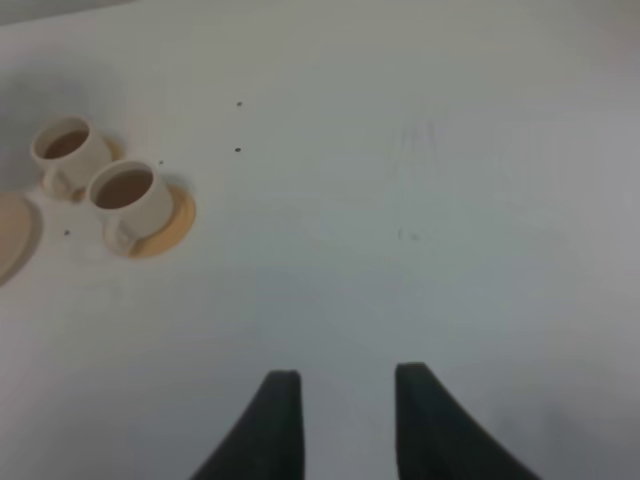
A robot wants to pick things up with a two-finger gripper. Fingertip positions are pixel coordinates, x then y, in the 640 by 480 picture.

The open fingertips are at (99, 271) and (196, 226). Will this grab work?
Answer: No

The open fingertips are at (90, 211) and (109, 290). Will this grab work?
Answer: No

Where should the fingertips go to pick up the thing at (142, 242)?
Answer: [[91, 236], [183, 187]]

